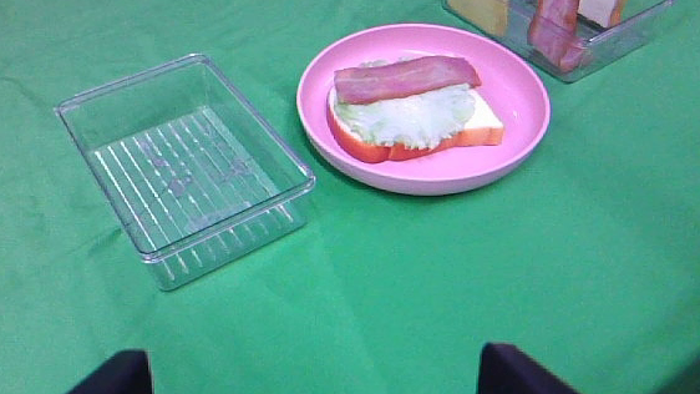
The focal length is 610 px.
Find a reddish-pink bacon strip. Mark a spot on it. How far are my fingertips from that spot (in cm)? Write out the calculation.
Where the fingertips would meet: pixel (311, 390), depth: about 12.1 cm
Reddish-pink bacon strip: pixel (406, 77), depth: about 53.5 cm
Forward = object depth - fingertip depth = 53.5 - 12.1 = 41.4 cm
Right of the fingertips: about 8.3 cm
Down from the fingertips: about -16.3 cm
Straight-line distance = sqrt(forward^2 + right^2 + down^2) = sqrt(41.4^2 + 8.3^2 + (-16.3)^2) = 45.3 cm
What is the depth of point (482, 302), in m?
0.425
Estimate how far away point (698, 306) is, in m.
0.421
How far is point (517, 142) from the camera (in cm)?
51.2
